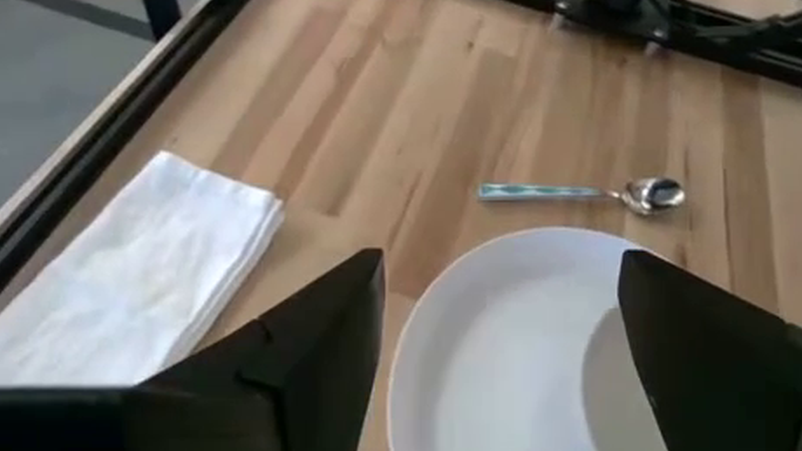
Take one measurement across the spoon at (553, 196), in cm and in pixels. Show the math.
True size ≈ 18.0 cm
Edge pixels: (478, 196), (684, 196)
Apparent size = 684 - 478 = 206 px
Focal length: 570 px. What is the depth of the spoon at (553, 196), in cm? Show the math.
Distance from the camera = focal length · true size / apparent size = 570 · 18.0 / 206 = 49.8 cm
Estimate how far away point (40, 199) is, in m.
0.400
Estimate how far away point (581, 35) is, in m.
0.635
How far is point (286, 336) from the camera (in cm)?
6.8
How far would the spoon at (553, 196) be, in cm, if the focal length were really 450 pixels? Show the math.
Distance from the camera = focal length · true size / apparent size = 450 · 18.0 / 206 = 39.3 cm
